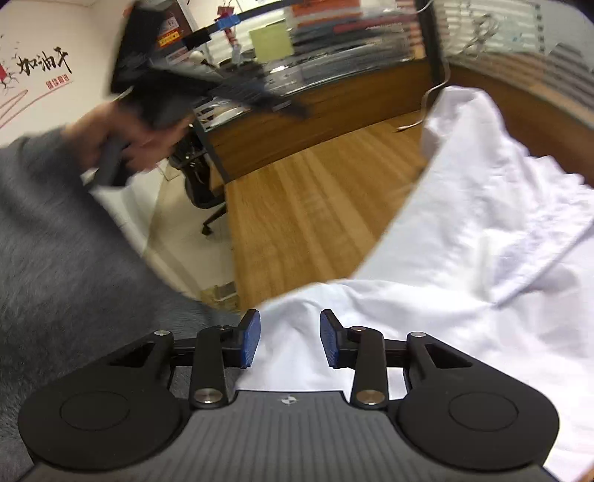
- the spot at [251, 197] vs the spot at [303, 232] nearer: spot at [303, 232]
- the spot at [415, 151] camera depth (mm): 435
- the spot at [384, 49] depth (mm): 460
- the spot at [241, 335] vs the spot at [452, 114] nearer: spot at [241, 335]
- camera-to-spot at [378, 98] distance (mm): 529
